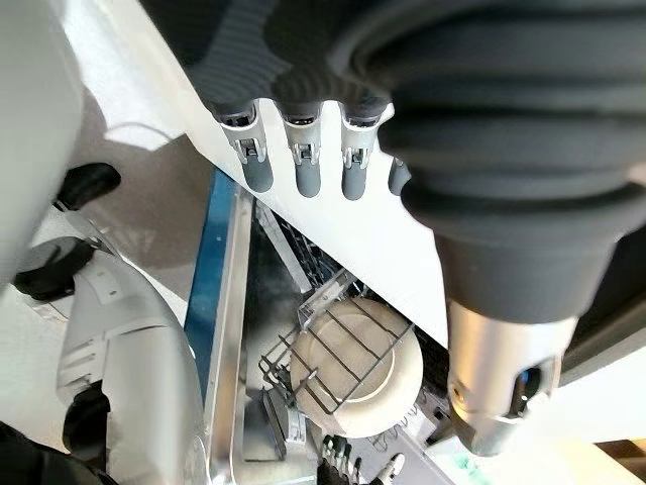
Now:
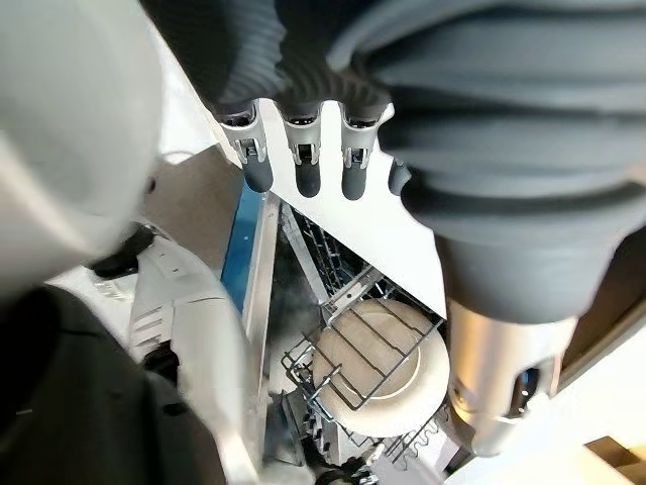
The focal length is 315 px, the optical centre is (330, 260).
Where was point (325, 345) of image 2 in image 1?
[301, 348]
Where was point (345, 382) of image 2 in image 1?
[321, 386]
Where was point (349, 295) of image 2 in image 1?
[326, 297]
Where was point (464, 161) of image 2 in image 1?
on the gripper
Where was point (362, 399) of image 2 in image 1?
[337, 403]
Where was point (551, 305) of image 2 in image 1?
on the gripper
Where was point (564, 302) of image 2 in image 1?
on the gripper
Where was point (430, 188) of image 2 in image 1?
on the gripper
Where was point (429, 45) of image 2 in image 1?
on the gripper
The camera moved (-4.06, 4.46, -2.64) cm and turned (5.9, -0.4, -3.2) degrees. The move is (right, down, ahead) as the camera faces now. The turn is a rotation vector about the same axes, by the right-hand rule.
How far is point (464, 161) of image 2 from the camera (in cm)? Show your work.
Same point in image 1: it moves with the camera, so can't triangulate
Depth ≈ 5.4 cm
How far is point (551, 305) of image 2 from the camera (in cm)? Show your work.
Same point in image 1: it moves with the camera, so can't triangulate
Depth ≈ 6.5 cm
